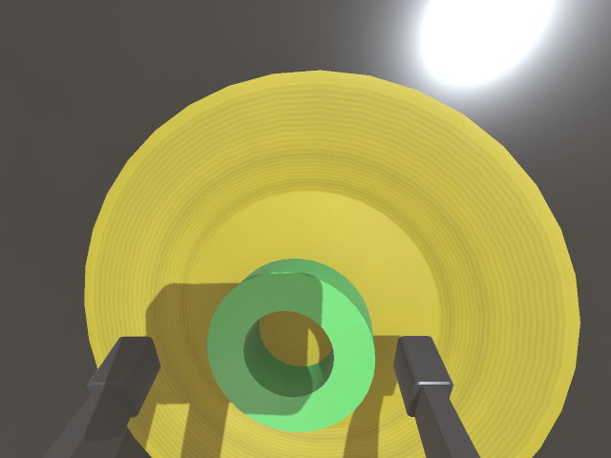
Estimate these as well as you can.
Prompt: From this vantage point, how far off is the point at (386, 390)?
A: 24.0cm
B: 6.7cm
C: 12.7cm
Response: C: 12.7cm

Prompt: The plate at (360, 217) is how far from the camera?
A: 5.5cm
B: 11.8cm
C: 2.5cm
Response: B: 11.8cm

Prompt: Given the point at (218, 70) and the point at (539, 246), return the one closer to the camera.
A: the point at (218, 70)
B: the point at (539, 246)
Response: B: the point at (539, 246)

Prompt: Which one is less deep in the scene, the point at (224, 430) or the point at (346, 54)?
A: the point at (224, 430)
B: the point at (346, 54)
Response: B: the point at (346, 54)

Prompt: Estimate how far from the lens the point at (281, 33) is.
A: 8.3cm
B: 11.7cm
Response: B: 11.7cm

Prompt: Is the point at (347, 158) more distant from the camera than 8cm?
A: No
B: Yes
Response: B: Yes

